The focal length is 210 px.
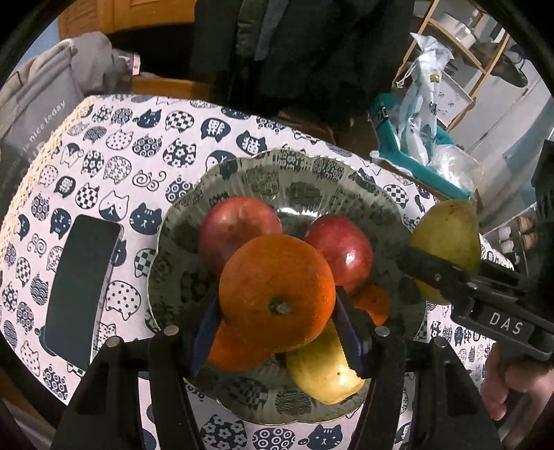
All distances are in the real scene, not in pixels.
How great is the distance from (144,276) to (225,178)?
132mm

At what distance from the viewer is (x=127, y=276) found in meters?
0.171

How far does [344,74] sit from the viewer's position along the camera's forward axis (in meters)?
0.384

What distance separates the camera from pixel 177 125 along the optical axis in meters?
0.224

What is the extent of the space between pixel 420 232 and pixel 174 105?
1.028 feet

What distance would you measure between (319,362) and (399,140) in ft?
1.744

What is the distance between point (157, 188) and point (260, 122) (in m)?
0.153

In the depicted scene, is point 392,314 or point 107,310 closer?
point 107,310

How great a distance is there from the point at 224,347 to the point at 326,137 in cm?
64.4

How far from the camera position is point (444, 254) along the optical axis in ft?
0.340

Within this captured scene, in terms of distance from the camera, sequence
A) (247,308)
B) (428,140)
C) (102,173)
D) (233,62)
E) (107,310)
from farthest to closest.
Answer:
(428,140), (233,62), (102,173), (107,310), (247,308)

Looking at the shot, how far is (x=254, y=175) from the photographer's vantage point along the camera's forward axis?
0.761ft

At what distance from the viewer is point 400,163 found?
1.249 ft

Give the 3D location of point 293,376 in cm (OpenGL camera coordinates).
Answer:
(1.3, -10.5, -13.1)

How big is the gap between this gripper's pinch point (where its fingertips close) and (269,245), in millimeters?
43

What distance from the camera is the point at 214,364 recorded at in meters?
0.126

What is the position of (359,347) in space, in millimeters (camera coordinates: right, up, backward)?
(30, -41, -65)

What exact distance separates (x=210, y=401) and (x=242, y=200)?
0.180 metres

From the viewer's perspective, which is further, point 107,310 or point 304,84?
point 304,84

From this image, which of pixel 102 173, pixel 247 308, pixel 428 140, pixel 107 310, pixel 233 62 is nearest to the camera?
pixel 247 308

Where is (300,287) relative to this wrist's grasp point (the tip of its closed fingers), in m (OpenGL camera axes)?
(0.011, 0.012, 0.042)

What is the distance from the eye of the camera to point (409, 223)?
24.0 centimetres

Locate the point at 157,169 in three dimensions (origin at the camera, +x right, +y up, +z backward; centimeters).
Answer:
(-13.7, 7.4, -21.2)

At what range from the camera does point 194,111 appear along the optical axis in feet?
0.757

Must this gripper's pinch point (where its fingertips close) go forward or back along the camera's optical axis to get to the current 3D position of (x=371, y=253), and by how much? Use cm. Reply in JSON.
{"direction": "forward", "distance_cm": 3.3}

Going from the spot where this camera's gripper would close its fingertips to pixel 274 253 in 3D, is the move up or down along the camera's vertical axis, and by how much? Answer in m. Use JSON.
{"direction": "up", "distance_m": 0.026}

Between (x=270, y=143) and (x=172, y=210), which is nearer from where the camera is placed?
(x=172, y=210)
